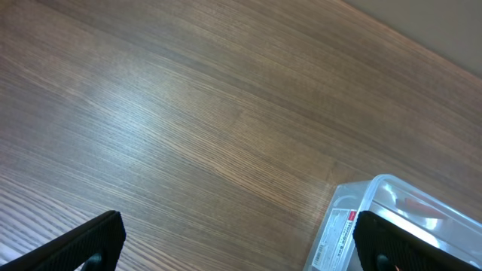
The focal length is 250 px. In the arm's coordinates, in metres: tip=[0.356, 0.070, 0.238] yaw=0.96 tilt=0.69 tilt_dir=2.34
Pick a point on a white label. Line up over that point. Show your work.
White label: pixel (337, 230)
Where the gripper would land: (212, 199)
Offset right in the picture ≈ 0.152 m
Offset up in the picture ≈ -0.035 m
Picture right, in the arm's axes = (cos(yaw), sin(yaw)) = (cos(0.96), sin(0.96)) = (0.574, 0.819)
Picture up, in the arm's axes = (-sin(yaw), cos(yaw)) = (-0.819, 0.574)
Move = offset right · picture right + offset up · picture up = 0.152 · (0.574, 0.819) + (-0.035) · (-0.819, 0.574) = (0.116, 0.104) m
New position = tip + move = (0.356, 0.070) + (0.116, 0.104) = (0.472, 0.174) m
Distance to move = √(0.116² + 0.104²) = 0.156 m
Lined up before moving (within 0.02 m)? 0.156 ≥ 0.02, so no
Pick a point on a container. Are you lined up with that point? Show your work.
Container: pixel (407, 214)
Where the gripper would land: (212, 199)
Offset right in the picture ≈ 0.297 m
Offset up in the picture ≈ -0.023 m
Picture right, in the arm's axes = (cos(yaw), sin(yaw)) = (cos(0.96), sin(0.96)) = (0.574, 0.819)
Picture up, in the arm's axes = (-sin(yaw), cos(yaw)) = (-0.819, 0.574)
Move = offset right · picture right + offset up · picture up = 0.297 · (0.574, 0.819) + (-0.023) · (-0.819, 0.574) = (0.189, 0.230) m
New position = tip + move = (0.356, 0.070) + (0.189, 0.230) = (0.545, 0.300) m
Distance to move = √(0.189² + 0.230²) = 0.298 m
Lined up (within 0.02 m)? 0.298 ≥ 0.02, so no
